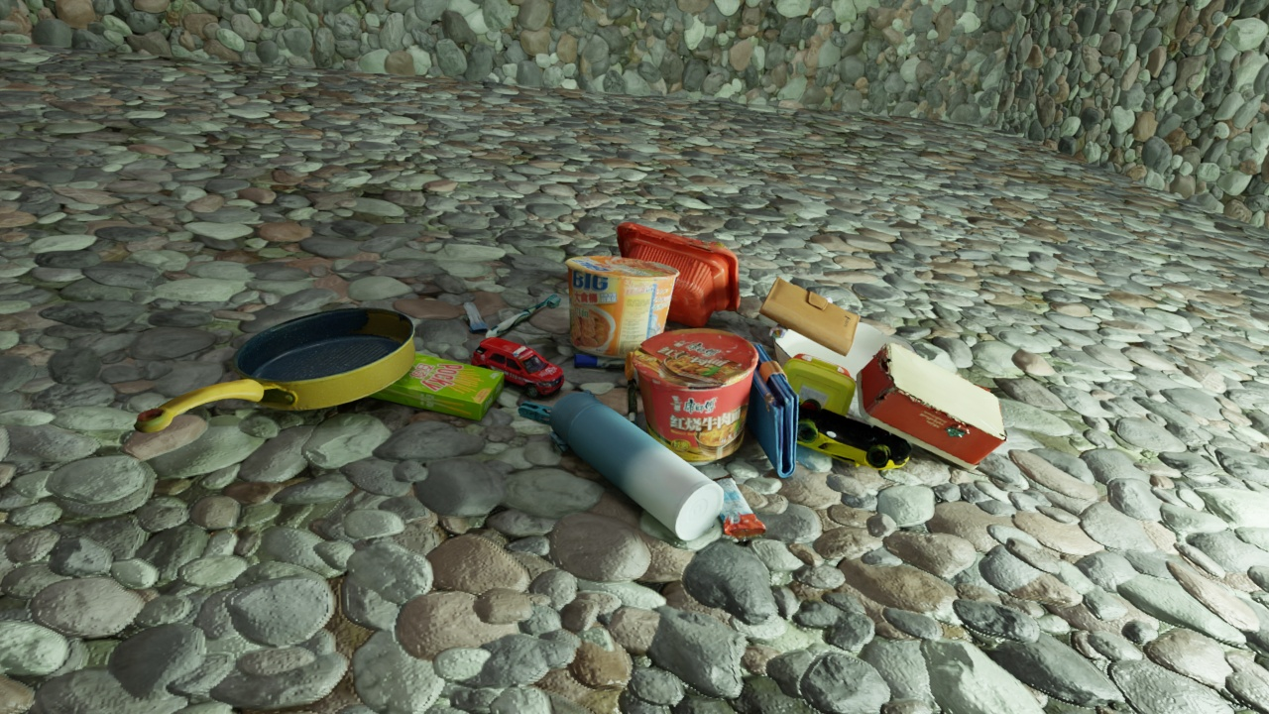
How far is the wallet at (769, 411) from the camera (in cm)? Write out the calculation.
Opposite edges: (754, 344), (786, 478)
Actual size ≈ 15.6 cm
Size in the image = sqrt((786 - 754)^2 + (478 - 344)^2) = 138 px
Focal length ≈ 910 px
Depth = focal length * actual size / size in the image = 910 * 15.6 / 138 = 102.9 cm
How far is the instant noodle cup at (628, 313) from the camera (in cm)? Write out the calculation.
Opposite edges: (567, 275), (678, 275)
Actual size ≈ 14.7 cm
Size in the image = 678 - 567 = 111 px
Depth = focal length * actual size / size in the image = 910 * 14.7 / 111 = 120.5 cm
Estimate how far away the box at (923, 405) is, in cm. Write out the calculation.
Opposite edges: (861, 369), (1003, 443)
Actual size ≈ 18.8 cm
Size in the image = sqrt((1003 - 861)^2 + (443 - 369)^2) = 160 px
Depth = focal length * actual size / size in the image = 910 * 18.8 / 160 = 106.9 cm
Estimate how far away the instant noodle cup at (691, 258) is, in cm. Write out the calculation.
Opposite edges: (620, 254), (739, 285)
Actual size ≈ 17.9 cm
Size in the image = sqrt((739 - 620)^2 + (285 - 254)^2) = 123 px
Depth = focal length * actual size / size in the image = 910 * 17.9 / 123 = 132.4 cm
